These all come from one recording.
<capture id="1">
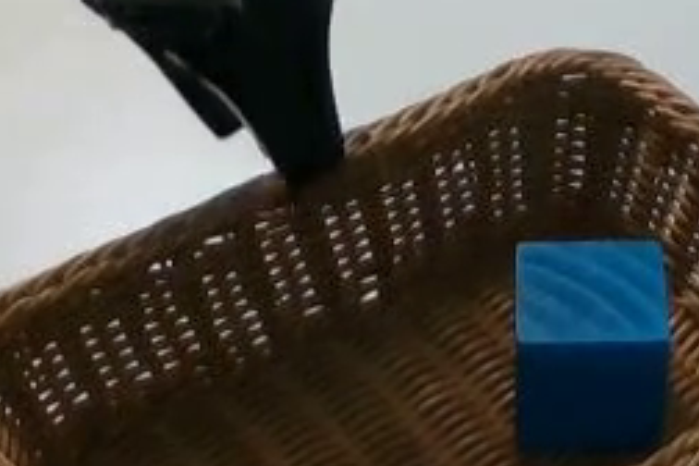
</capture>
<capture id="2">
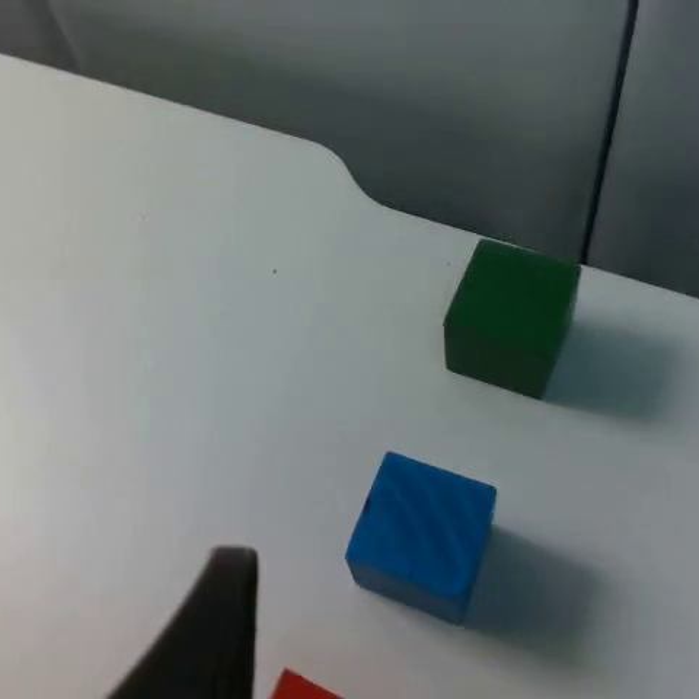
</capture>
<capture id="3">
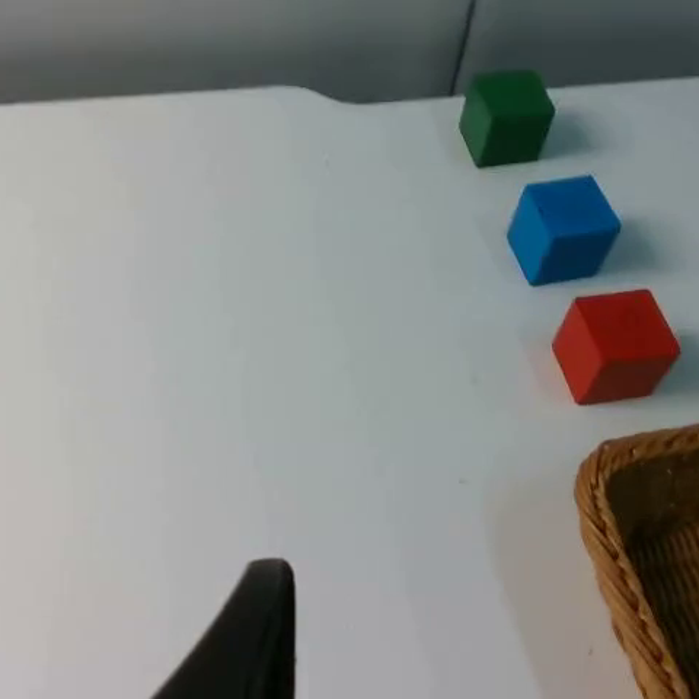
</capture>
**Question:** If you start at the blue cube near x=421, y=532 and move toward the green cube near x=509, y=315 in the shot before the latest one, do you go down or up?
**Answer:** up

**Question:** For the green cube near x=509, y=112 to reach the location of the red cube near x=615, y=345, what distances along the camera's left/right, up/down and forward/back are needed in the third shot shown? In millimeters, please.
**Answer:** right: 40 millimeters, down: 171 millimeters, back: 121 millimeters

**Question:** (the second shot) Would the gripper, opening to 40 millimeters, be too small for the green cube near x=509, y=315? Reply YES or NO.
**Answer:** YES

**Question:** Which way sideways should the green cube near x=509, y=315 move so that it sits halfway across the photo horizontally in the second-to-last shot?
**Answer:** left

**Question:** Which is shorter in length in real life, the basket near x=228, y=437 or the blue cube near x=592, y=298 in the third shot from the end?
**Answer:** the blue cube

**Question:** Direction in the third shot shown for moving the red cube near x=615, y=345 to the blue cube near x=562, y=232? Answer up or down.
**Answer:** up

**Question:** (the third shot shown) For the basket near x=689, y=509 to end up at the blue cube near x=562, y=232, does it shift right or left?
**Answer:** left

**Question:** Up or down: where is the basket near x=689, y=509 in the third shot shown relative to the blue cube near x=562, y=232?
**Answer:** down

